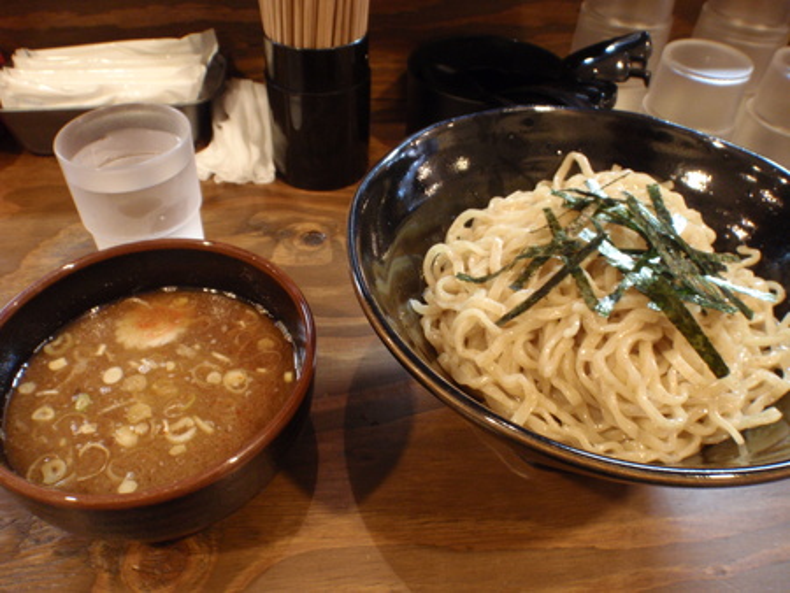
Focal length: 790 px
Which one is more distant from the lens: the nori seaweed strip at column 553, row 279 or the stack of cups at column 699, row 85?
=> the stack of cups
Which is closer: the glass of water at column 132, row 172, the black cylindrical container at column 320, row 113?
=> the glass of water
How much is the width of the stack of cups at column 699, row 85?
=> 0.074 metres
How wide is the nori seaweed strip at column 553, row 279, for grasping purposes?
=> 0.004 metres
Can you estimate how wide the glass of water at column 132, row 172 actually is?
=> 0.087 metres
